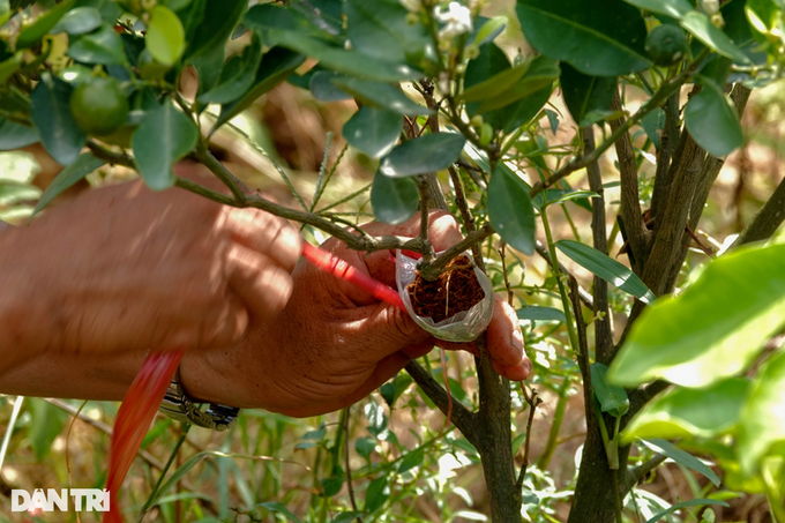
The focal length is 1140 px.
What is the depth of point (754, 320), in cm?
40.4
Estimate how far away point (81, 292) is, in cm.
58.3
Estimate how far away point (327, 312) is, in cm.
72.3
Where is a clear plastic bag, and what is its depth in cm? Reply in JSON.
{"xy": [456, 322], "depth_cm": 65.6}
